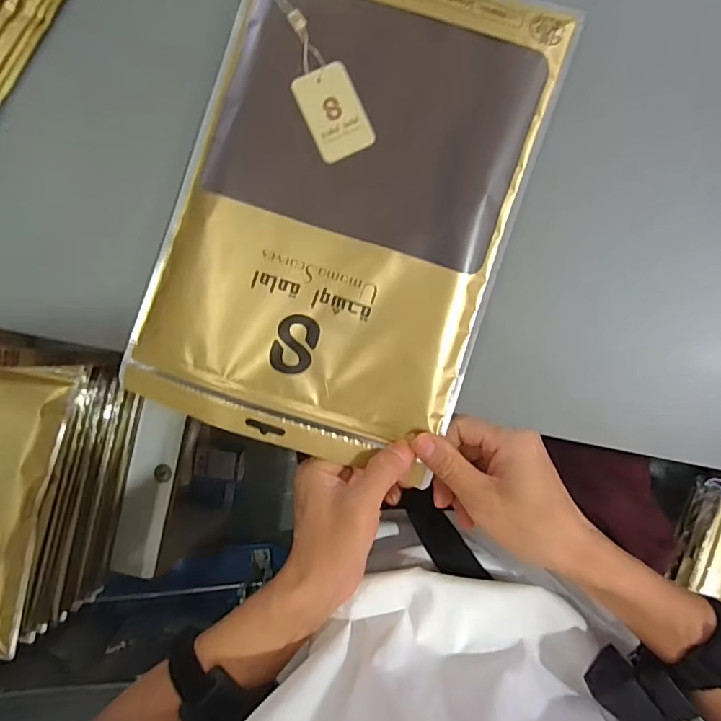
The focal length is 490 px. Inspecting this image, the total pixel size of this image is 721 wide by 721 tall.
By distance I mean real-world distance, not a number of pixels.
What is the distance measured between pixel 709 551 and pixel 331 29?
969mm

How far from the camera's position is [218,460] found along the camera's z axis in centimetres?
106.5

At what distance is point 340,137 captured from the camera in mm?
359

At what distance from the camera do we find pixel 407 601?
373 mm

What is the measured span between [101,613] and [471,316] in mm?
828

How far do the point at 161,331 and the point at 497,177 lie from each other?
268 millimetres

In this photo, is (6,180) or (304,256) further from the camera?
(6,180)

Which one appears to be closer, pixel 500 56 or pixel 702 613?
pixel 702 613

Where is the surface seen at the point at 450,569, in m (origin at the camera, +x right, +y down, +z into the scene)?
(0.076, 0.172, 0.403)

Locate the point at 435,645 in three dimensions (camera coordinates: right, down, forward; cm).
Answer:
(5.5, 20.5, 35.3)

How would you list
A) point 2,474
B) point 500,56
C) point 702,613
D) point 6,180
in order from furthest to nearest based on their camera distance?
point 2,474
point 6,180
point 500,56
point 702,613

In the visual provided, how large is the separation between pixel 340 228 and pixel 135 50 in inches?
9.69

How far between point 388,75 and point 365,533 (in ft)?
1.06

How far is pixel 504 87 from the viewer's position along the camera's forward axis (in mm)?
348

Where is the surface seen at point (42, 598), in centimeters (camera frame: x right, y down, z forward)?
(-39.1, 29.3, 63.6)

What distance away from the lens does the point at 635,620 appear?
0.30m

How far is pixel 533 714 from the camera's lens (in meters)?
0.30

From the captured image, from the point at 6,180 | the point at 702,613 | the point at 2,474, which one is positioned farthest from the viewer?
the point at 2,474

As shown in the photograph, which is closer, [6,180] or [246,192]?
[246,192]

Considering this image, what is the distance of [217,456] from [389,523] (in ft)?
2.28

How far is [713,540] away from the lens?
83.0 cm

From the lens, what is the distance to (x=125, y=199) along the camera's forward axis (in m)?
0.44

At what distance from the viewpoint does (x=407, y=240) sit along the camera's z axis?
358 mm
